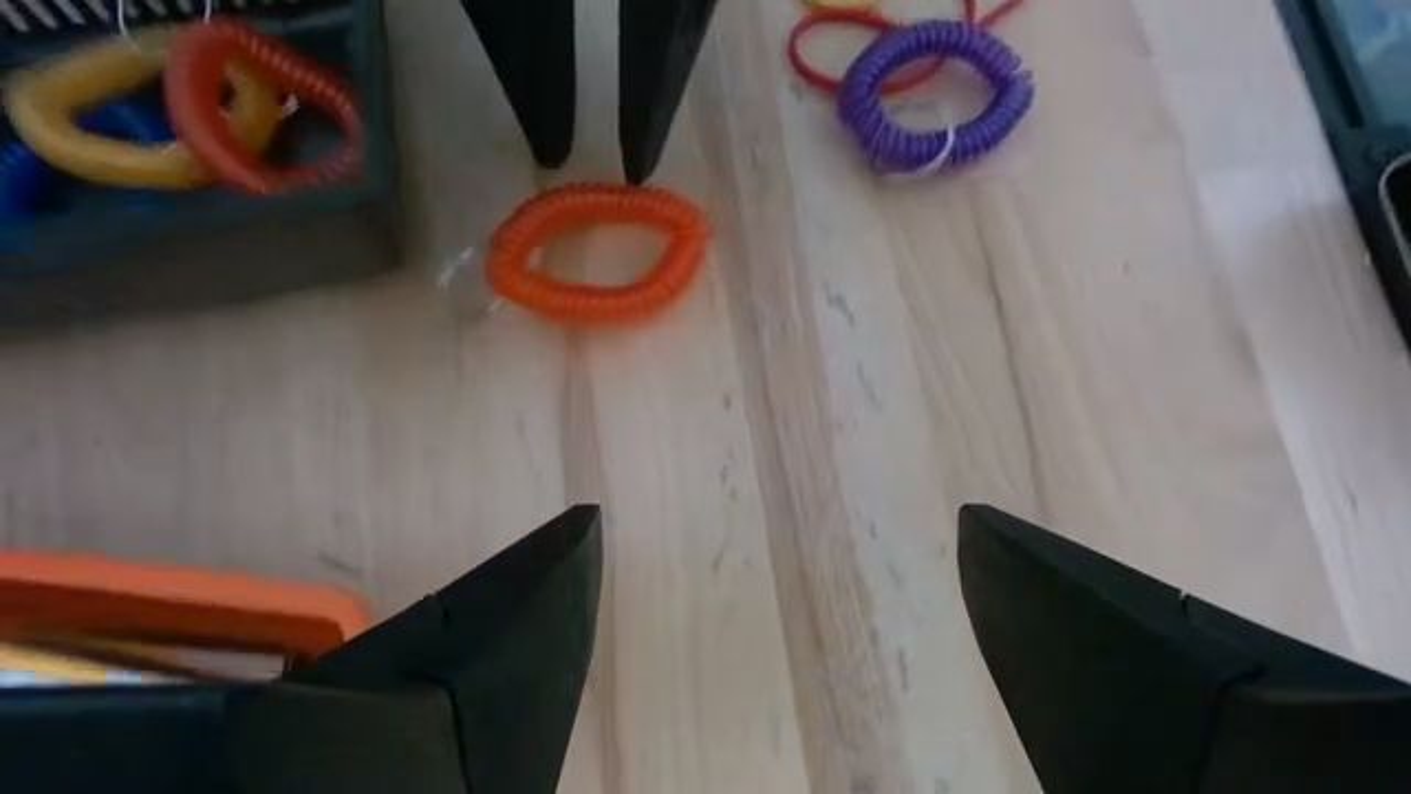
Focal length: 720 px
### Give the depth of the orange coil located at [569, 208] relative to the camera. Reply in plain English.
The orange coil located at [569, 208] sits about 0.187 meters away.

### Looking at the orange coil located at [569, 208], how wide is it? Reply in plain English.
0.037 meters or so.

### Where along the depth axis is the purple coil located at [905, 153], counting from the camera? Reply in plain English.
The depth is 0.193 meters.

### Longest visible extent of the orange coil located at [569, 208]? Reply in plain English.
It measures roughly 0.054 meters.

